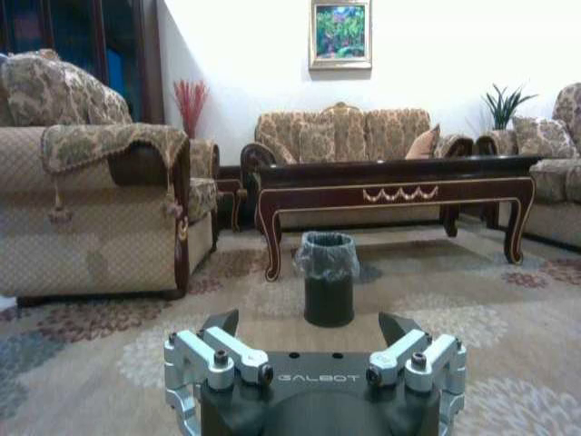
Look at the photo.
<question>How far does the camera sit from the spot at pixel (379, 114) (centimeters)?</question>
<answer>Roughly 333.4 cm</answer>
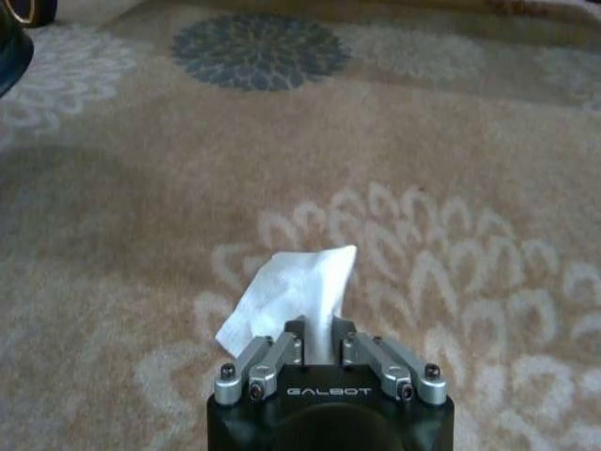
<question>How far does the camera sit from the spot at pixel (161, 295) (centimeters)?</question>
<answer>Roughly 25.6 cm</answer>
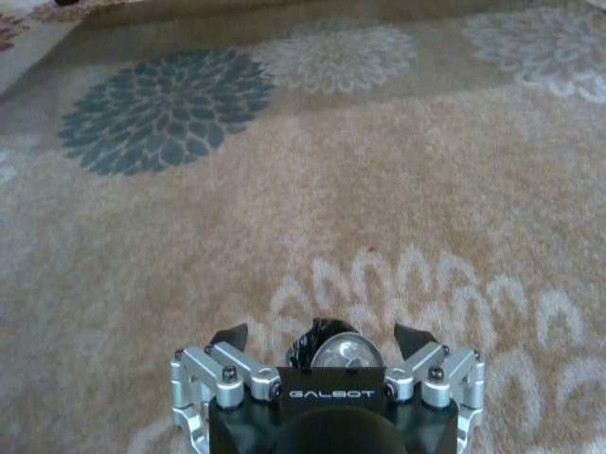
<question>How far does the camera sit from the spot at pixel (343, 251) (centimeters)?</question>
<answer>Roughly 31.6 cm</answer>
